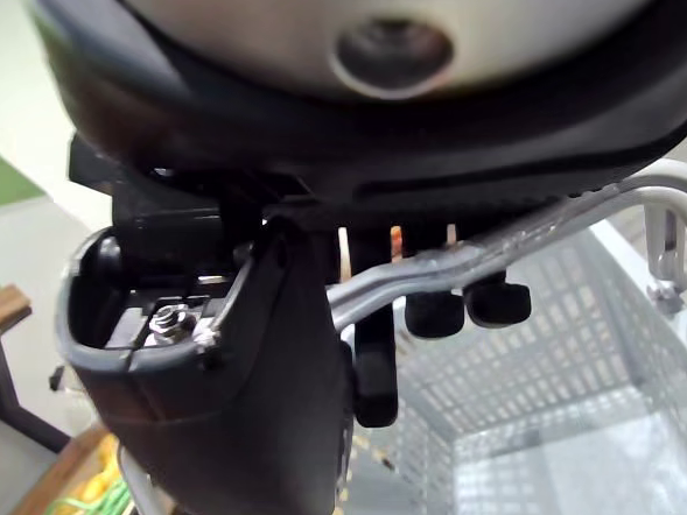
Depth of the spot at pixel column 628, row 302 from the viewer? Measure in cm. Approx. 22.8 cm.
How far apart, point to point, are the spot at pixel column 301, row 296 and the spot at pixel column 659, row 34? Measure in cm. Approx. 6.5 cm.
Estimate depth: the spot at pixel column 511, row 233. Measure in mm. Approx. 96 mm.
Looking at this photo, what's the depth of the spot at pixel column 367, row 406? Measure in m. Approx. 0.112 m.
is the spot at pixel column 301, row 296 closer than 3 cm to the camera No.
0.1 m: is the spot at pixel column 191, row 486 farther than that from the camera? No.
